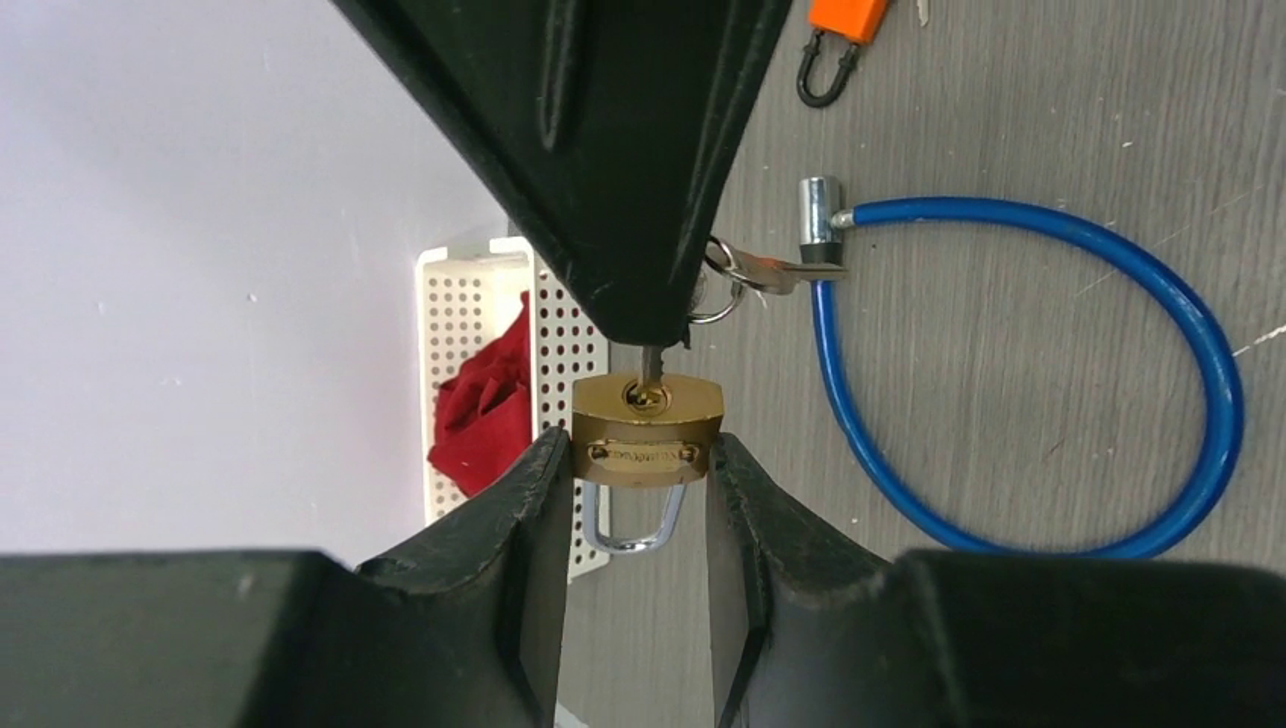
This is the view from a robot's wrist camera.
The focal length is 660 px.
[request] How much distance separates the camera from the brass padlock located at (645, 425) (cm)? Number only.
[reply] 12.5
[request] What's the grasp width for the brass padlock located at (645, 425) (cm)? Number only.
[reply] 2.9
